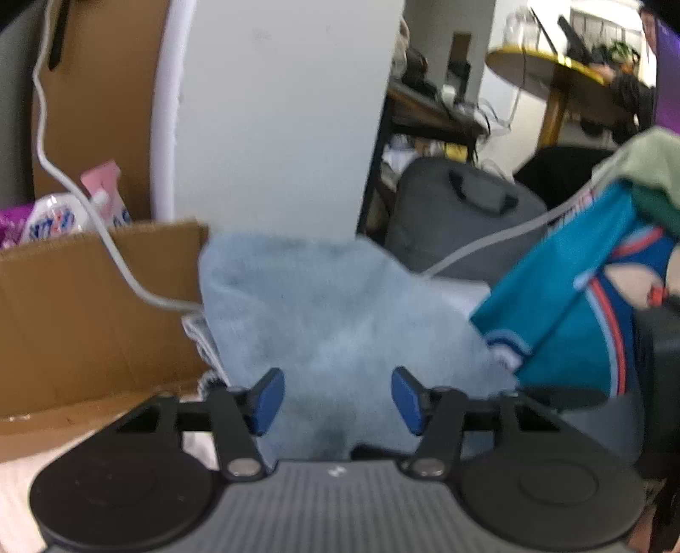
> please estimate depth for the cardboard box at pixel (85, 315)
242 millimetres.
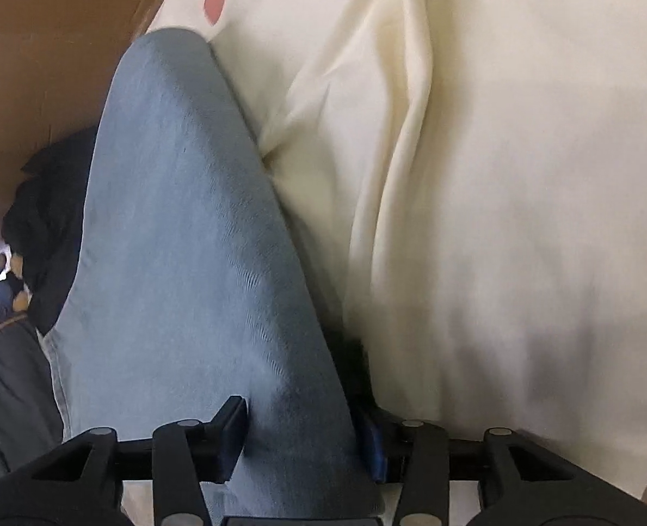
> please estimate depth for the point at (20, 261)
707 millimetres.
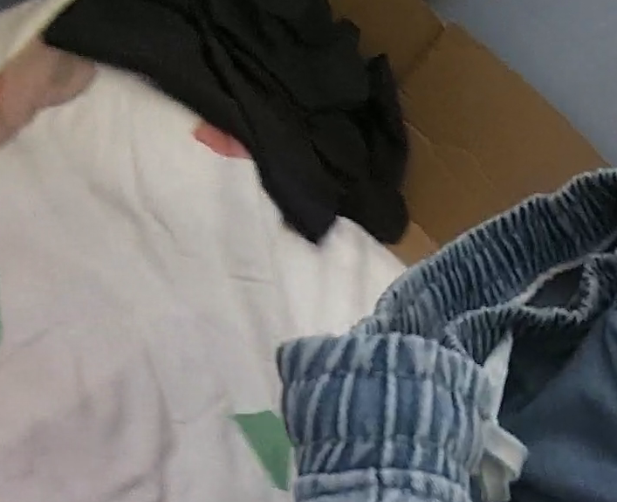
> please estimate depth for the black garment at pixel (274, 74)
605 millimetres.
